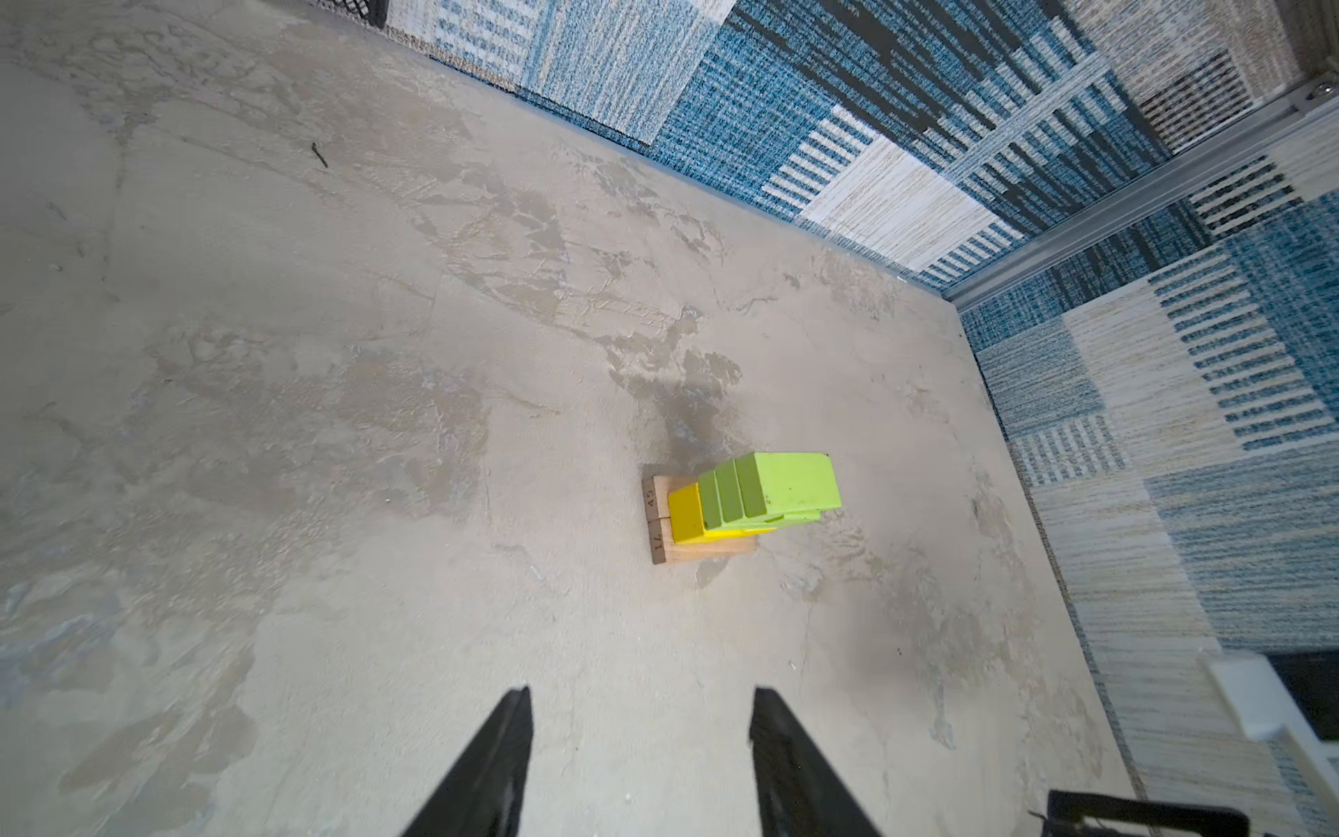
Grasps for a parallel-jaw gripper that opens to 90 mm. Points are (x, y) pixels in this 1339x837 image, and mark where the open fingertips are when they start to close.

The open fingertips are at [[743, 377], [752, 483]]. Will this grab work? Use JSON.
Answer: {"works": false, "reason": "finger_hits_object"}

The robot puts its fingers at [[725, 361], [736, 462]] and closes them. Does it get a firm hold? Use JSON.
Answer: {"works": false, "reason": "finger_hits_object"}

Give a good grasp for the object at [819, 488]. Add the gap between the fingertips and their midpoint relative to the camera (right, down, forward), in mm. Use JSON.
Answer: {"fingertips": [[746, 451], [766, 543]], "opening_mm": 51, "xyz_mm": [65, 50, 271]}

